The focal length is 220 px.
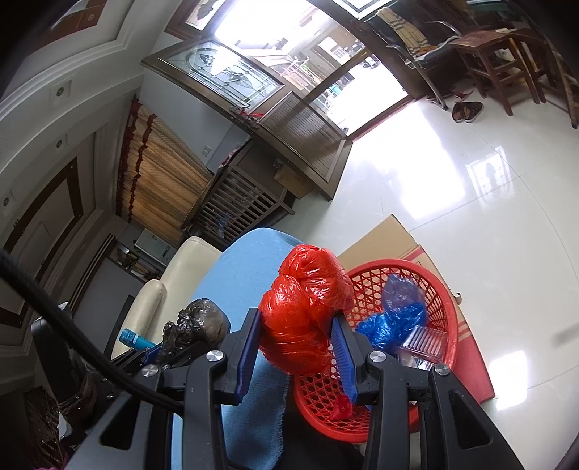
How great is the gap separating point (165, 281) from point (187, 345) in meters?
1.016

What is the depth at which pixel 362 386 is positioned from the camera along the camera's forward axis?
2.51 inches

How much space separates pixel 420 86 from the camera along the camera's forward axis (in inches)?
56.76

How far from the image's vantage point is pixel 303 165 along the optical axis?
5.518 feet

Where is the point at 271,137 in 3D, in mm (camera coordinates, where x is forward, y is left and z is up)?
(1524, 163, 898)

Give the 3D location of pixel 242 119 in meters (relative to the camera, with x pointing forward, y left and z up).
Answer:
(1.384, 0.369, 0.997)

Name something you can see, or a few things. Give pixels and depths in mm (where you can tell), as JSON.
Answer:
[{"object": "red basket", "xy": [439, 289], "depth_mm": 208}, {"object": "clear plastic box", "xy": [421, 344]}, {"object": "blue bag", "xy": [394, 318], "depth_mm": 260}, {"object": "knotted red bag", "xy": [304, 304], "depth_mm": 107}]

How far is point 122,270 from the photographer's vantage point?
3804mm

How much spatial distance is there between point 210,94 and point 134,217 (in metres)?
3.967

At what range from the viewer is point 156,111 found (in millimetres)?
2096

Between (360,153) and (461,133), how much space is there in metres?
1.058

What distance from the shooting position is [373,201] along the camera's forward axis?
4.449 feet

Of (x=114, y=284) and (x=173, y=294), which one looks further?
(x=114, y=284)

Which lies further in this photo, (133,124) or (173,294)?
(133,124)

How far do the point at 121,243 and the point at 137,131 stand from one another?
2.799 metres

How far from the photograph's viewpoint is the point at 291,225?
85.20 inches

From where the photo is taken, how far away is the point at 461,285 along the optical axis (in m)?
0.636

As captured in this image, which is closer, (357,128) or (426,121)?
(426,121)
